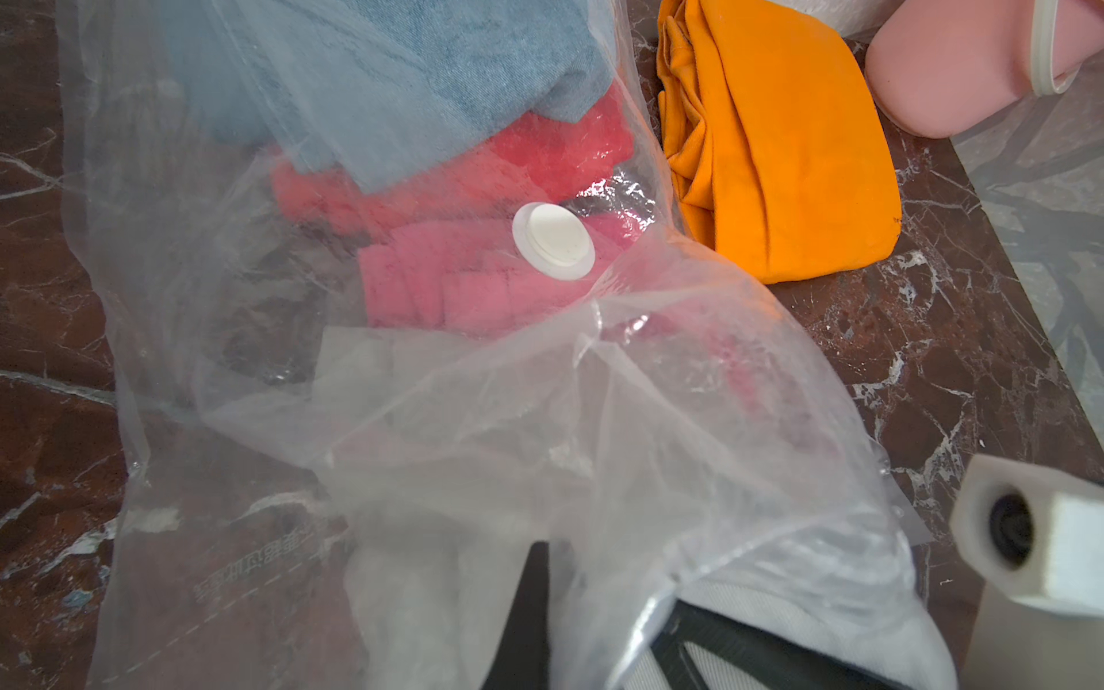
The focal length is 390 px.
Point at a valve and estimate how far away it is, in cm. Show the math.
Location: (552, 240)
Edges: (516, 212), (591, 269)
Size in the image = √((591 − 516)² + (269 − 212)²) = 94 px
Real size ≈ 5.5 cm
Depth = focal length × real size / size in the image = 390 × 5.5 / 94 = 22.8 cm
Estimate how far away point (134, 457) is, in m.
0.210
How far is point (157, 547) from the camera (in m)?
0.201
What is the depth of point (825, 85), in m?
0.409
